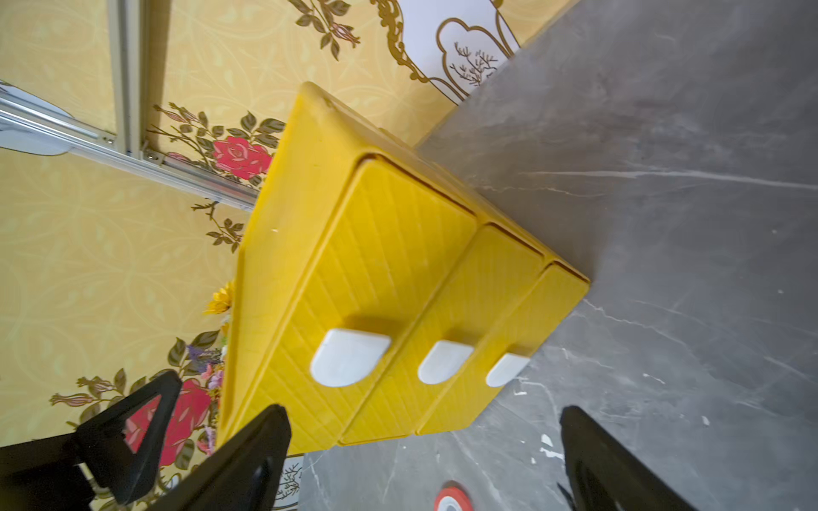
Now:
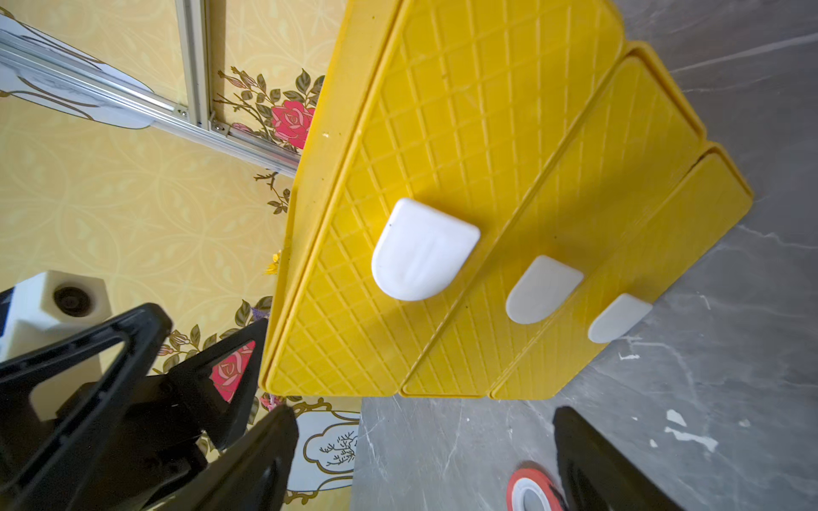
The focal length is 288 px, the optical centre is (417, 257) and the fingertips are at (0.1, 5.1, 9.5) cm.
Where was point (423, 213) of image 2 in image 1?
[348, 334]
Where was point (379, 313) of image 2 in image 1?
[318, 393]
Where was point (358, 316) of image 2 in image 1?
[302, 397]
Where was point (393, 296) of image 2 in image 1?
[327, 385]
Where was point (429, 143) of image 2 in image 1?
[352, 290]
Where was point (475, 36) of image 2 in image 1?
[379, 235]
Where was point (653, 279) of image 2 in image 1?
[528, 340]
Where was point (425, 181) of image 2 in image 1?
[350, 310]
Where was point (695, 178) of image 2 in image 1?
[544, 279]
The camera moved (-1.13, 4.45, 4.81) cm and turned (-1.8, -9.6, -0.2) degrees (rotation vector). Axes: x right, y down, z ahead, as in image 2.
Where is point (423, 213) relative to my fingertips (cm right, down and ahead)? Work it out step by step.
Match in image 1: (348, 334)
Lens distortion: small, but non-square pixels can throw off triangulation
Estimated depth ≈ 9.6 cm
Right of the camera = (x − centre x) × depth ÷ focal length = (423 − 417) × 9.6 ÷ 288 = 0.2 cm
Down from the camera = (y − centre y) × depth ÷ focal length = (213 − 257) × 9.6 ÷ 288 = -1.5 cm
From the fingertips = (right, down, depth) − fingertips = (0.2, -1.5, 9.6) − (0.1, 5.1, 9.5) = (0.1, -6.6, 0.1) cm
Between the fingers? no
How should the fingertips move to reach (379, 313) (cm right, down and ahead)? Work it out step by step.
Match in image 1: (318, 393)
Lens distortion: small, but non-square pixels can throw off triangulation
Estimated depth ≈ 12.6 cm
Right of the camera ≈ -1.7 cm
Down from the camera ≈ 2.3 cm
From the fingertips = (right, down, depth) − fingertips = (-1.7, 2.3, 12.6) − (0.1, 5.1, 9.5) = (-1.8, -2.8, 3.1) cm
Between the fingers? no
